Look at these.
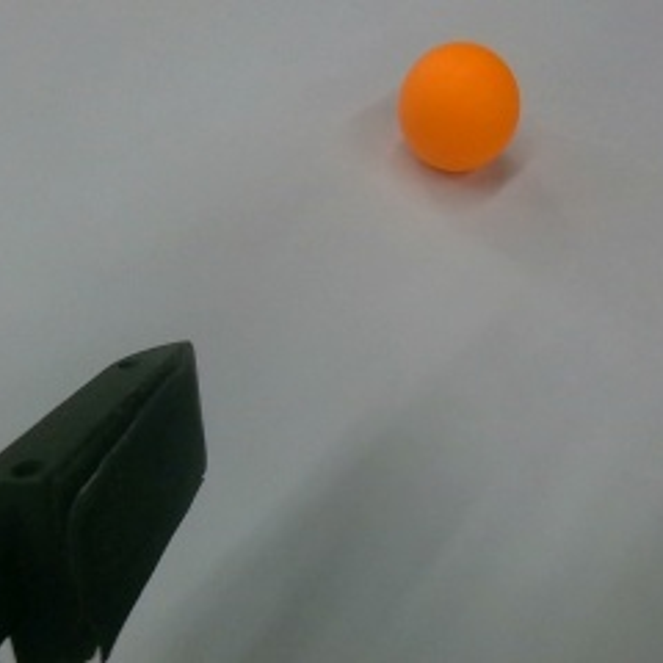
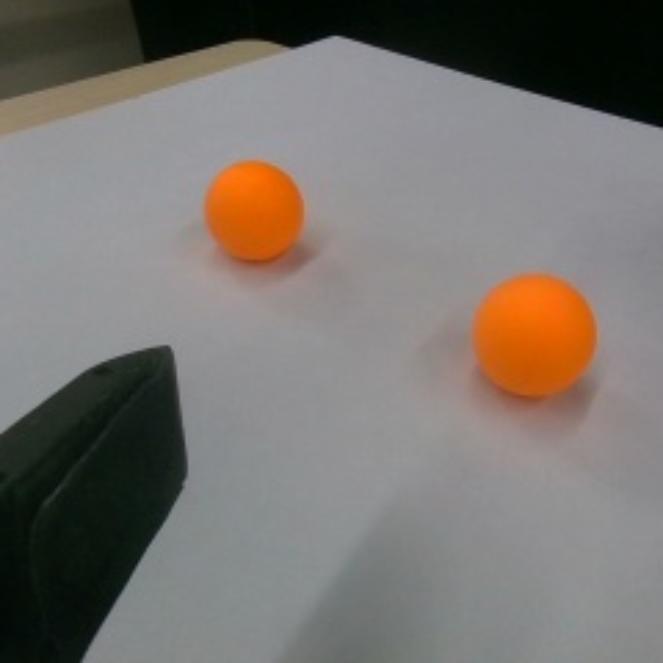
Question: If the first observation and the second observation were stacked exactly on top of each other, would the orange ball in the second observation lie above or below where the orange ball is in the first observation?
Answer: below

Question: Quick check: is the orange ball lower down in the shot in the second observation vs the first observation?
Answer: yes

